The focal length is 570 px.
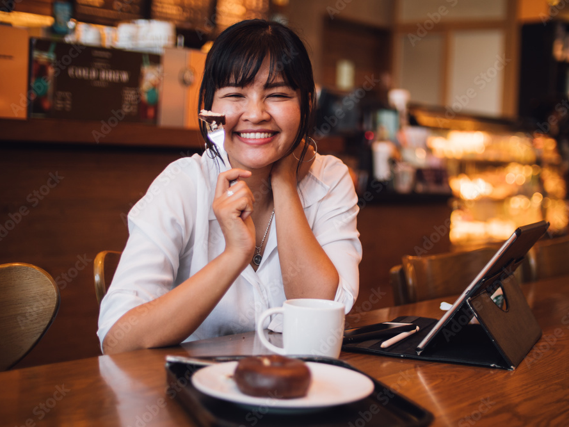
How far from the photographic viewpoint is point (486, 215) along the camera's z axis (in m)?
5.10

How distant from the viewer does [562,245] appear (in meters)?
2.31

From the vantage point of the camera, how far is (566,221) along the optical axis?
223 inches

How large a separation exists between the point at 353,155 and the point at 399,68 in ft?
14.5

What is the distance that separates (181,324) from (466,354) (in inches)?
20.0

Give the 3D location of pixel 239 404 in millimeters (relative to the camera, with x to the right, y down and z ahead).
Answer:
(-52, 218, 653)

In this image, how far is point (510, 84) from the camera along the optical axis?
272 inches

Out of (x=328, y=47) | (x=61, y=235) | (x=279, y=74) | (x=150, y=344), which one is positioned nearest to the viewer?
(x=150, y=344)

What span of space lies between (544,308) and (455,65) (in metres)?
6.34

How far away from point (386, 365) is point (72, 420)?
1.63ft

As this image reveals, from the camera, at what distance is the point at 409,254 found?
356 centimetres

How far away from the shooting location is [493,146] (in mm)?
4975

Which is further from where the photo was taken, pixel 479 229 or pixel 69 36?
pixel 479 229

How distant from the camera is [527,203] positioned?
17.4ft

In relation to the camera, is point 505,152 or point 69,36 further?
point 505,152

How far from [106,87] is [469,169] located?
350 cm

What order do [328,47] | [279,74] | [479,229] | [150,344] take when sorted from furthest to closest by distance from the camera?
[328,47]
[479,229]
[279,74]
[150,344]

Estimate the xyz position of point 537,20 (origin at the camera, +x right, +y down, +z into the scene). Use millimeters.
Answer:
(2830, -2151, 6315)

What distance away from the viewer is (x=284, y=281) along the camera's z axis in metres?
1.34

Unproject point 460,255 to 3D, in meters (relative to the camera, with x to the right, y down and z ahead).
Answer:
(0.54, 0.13, 1.75)

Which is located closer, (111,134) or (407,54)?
(111,134)

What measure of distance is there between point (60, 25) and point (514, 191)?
409 cm

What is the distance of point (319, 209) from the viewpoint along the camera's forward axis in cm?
150
